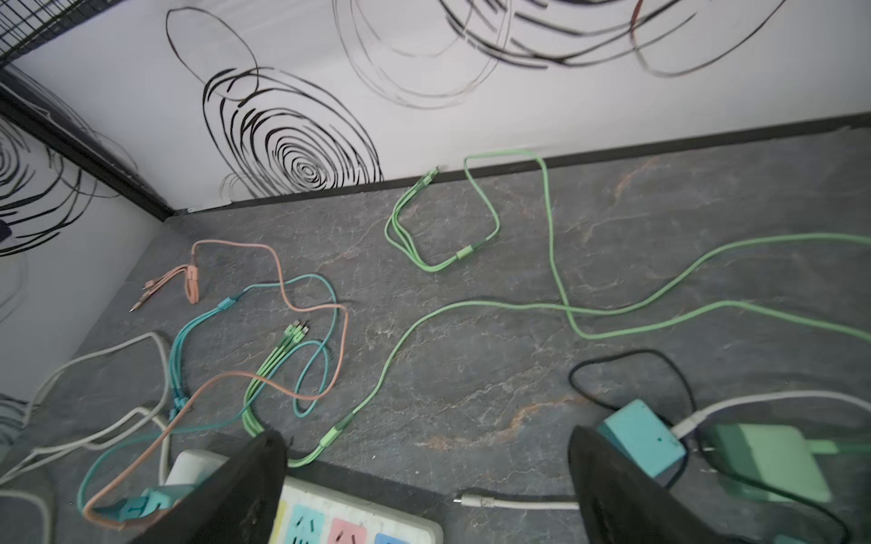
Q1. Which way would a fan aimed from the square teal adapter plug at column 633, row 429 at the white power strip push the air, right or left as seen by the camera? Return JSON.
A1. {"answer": "left"}

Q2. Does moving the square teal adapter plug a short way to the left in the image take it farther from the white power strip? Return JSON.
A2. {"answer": "no"}

